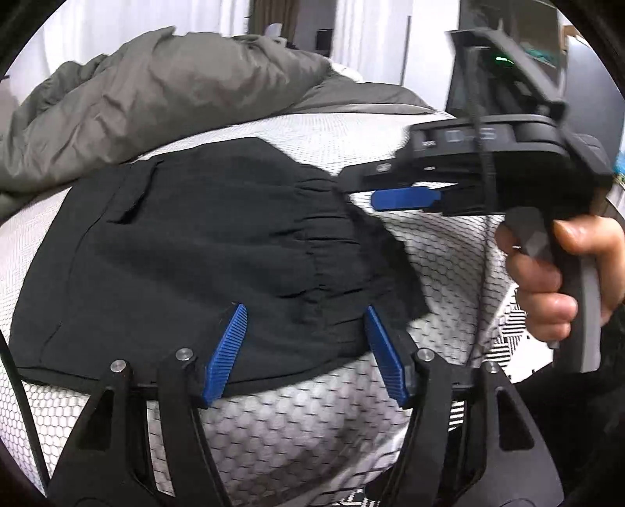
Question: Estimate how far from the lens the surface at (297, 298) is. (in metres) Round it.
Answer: About 0.15 meters.

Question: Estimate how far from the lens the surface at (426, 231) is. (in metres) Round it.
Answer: About 0.20 meters.

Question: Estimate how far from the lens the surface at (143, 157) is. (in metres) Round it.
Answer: About 0.36 meters.

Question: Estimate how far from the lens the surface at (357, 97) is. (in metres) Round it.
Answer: About 0.58 meters.

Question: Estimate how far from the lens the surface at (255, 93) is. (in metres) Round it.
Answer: About 0.41 meters.

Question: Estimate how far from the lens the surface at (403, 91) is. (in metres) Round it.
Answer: About 0.65 meters.

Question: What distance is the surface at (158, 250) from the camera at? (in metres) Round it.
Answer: About 0.14 meters.

